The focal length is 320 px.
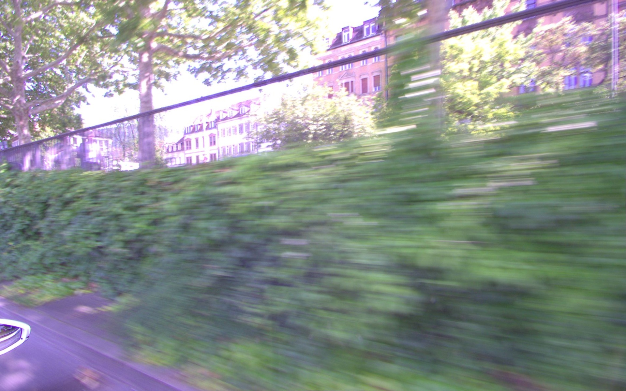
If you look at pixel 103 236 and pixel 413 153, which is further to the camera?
pixel 103 236

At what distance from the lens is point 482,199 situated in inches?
82.8

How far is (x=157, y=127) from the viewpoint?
4.67m

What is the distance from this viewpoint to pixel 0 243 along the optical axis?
6.56 meters

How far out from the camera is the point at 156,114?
182 inches

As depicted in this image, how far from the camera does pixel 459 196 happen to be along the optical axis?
2.13 meters

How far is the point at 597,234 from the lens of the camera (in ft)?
5.80

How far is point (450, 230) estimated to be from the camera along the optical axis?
2072mm

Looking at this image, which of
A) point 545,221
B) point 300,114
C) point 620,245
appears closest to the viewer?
point 620,245

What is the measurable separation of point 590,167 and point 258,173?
2.42 metres

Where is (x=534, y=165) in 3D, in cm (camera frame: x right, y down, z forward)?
(140, -22, 202)

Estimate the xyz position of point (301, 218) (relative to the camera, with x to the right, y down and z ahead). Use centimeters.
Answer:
(-9, 13, 253)

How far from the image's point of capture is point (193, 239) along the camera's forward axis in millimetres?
3510

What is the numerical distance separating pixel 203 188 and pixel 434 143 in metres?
2.37

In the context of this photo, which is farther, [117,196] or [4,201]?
[4,201]

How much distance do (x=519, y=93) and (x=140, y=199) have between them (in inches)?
164

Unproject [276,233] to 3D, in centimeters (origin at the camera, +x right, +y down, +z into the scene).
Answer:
(-30, 25, 261)

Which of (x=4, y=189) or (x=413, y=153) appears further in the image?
(x=4, y=189)

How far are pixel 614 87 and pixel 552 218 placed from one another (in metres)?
0.99

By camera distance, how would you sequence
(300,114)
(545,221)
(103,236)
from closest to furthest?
(545,221) < (300,114) < (103,236)

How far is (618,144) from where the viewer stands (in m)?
1.81

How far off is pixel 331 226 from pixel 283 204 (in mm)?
544

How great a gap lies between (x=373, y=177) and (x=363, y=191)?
0.50ft
